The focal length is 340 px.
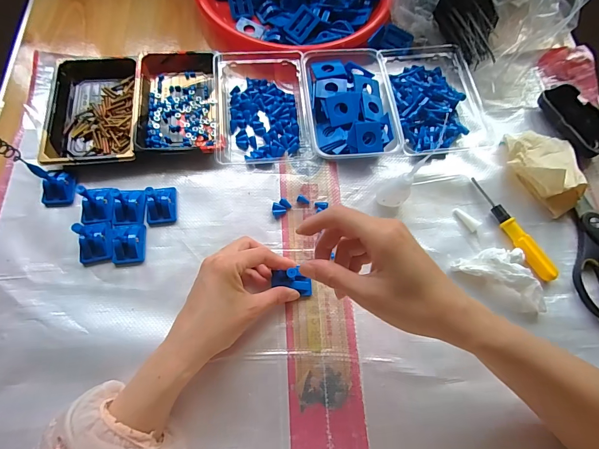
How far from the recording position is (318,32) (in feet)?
1.592

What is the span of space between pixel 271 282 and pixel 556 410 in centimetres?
28.2

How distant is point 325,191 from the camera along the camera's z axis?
424 mm

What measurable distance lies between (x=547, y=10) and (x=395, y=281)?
492mm

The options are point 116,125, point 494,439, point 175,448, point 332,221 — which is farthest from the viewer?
point 116,125

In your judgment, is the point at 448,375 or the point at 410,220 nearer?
the point at 448,375

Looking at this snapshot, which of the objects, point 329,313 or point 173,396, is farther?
point 329,313

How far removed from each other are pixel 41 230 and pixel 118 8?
0.367 metres

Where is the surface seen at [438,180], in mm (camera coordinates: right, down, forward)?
(181, -57, 440)

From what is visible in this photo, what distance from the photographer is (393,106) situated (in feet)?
1.425

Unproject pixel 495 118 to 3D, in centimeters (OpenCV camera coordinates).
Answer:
(28.6, -15.5, 49.2)

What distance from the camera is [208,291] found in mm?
307

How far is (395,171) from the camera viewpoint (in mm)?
436

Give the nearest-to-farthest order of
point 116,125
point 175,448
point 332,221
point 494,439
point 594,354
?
point 332,221, point 175,448, point 494,439, point 594,354, point 116,125

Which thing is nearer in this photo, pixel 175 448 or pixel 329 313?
pixel 175 448

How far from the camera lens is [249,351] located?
1.149 ft

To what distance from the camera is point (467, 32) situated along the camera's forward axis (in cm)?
48.3

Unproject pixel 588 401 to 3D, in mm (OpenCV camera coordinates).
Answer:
(227, 139, 266)

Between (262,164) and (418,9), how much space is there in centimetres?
32.2

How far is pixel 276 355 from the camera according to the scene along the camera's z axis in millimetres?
351

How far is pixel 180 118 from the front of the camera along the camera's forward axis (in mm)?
451

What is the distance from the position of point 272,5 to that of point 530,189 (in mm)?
456

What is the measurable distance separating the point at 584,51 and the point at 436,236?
388 mm
